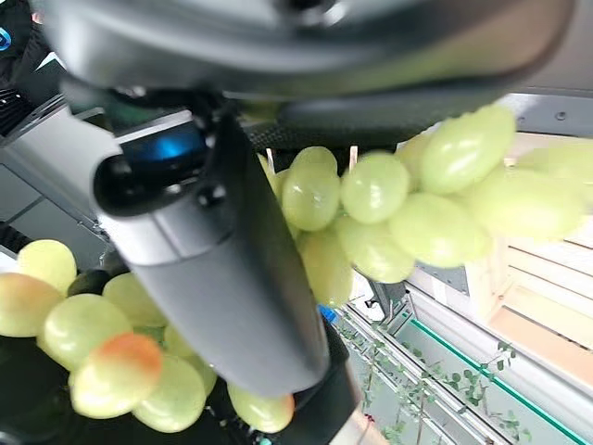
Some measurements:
### If I'm looking through this camera, how far away is the point at (303, 339)?
about 7.5 cm

### If I'm looking through this camera, how far away is the point at (198, 396)?
about 8.5 cm

### If I'm looking through this camera, how far away is the point at (576, 224)?
about 6.7 cm

### If I'm looking through this camera, how far away is the point at (111, 363)?
about 6.7 cm

### If I'm looking through this camera, how far away is the point at (496, 226)?
about 7.5 cm

### If I'm looking through this camera, how far away is the point at (448, 255)?
about 8.0 cm

### i need the depth for the point at (24, 319)
about 7.7 cm

### I'd like to know the distance between the point at (303, 339) and the point at (198, 396).
about 3.9 cm

